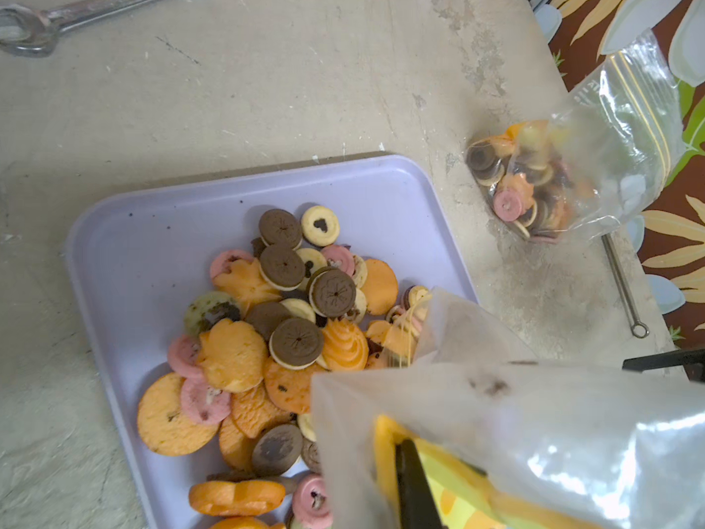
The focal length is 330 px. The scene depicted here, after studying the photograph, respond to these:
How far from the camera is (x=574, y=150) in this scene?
0.29 meters

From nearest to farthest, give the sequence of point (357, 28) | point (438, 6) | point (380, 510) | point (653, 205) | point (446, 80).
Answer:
point (380, 510) → point (357, 28) → point (446, 80) → point (438, 6) → point (653, 205)

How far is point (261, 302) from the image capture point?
8.62 inches

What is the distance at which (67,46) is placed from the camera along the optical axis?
24.1 cm

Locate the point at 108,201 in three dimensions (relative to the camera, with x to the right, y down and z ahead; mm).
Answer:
(-139, -34, 213)

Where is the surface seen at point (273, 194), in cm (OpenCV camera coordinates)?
(-5.7, -4.9, 26.3)

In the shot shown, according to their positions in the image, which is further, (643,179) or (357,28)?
(357,28)

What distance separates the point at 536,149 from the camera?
1.033 ft

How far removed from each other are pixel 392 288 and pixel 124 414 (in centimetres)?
18.3

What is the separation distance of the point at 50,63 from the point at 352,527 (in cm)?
30.0

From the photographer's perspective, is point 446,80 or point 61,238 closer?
point 61,238

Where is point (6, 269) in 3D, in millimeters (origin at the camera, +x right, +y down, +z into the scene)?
(-176, 3, 196)

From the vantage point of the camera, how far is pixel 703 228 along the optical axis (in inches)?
17.63

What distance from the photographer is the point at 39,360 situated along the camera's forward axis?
7.45 inches

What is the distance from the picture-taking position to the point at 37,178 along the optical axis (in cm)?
21.4

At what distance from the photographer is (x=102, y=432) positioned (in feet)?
0.62

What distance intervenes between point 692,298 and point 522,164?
431mm

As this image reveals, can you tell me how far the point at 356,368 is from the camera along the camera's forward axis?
0.22m

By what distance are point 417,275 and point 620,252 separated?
37.7 cm

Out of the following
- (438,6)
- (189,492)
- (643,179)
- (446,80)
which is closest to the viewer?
(189,492)

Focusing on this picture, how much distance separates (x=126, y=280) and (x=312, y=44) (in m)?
0.25

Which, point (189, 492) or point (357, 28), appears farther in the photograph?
point (357, 28)

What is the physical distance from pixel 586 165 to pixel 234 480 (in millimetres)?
362
